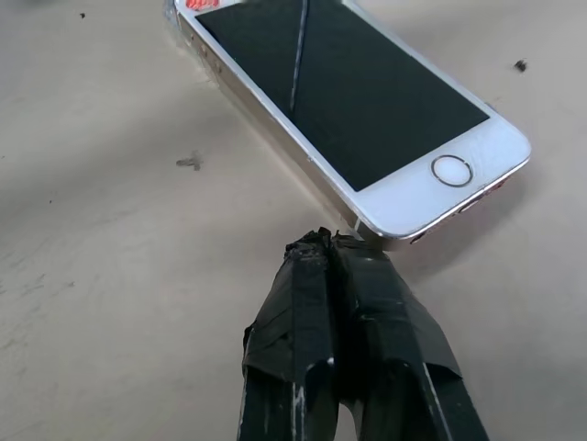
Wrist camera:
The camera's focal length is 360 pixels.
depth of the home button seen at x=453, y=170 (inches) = 4.1
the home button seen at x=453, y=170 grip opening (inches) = 0.5
